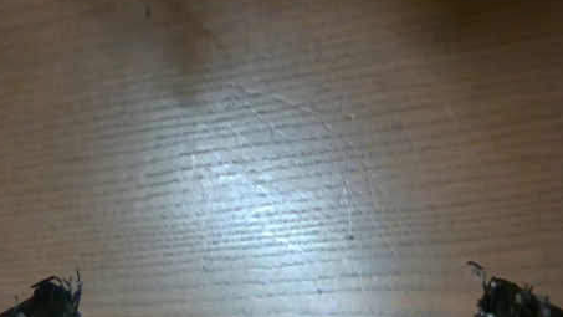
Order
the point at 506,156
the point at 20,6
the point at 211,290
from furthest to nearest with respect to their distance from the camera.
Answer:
1. the point at 211,290
2. the point at 506,156
3. the point at 20,6

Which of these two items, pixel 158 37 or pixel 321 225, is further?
pixel 321 225

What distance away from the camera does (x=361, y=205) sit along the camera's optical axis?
16.7 centimetres

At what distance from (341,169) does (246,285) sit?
0.234ft

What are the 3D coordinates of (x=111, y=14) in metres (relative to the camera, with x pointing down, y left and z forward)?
(-0.049, 0.058, 0.136)

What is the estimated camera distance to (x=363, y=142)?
6.11 inches

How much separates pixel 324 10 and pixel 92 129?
0.10 m

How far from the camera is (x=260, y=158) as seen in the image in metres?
0.16

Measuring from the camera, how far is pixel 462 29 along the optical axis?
13.9 cm

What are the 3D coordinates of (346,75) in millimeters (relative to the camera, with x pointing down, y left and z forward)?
(-29, -23, 145)

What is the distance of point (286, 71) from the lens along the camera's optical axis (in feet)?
0.47

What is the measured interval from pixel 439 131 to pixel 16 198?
0.17 meters

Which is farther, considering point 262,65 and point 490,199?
point 490,199

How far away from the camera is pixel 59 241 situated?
174 millimetres

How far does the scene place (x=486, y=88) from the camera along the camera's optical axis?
5.79 inches

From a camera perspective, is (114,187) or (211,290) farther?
(211,290)

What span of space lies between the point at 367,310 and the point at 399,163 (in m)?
0.08

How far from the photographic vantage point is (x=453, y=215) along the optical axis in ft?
0.55

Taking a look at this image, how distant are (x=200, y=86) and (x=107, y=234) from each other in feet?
0.26

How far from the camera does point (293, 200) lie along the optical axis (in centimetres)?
16.6

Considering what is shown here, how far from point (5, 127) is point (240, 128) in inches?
3.60

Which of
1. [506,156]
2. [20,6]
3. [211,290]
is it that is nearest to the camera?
[20,6]

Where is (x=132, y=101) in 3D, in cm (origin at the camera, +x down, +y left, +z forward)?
(-2.1, 5.5, 14.8)
